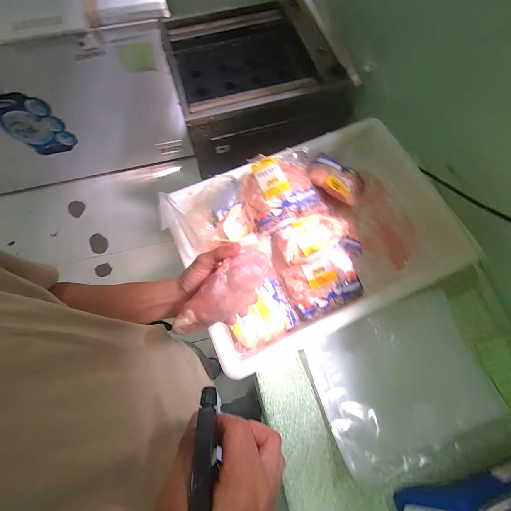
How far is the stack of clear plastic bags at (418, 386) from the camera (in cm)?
50.8
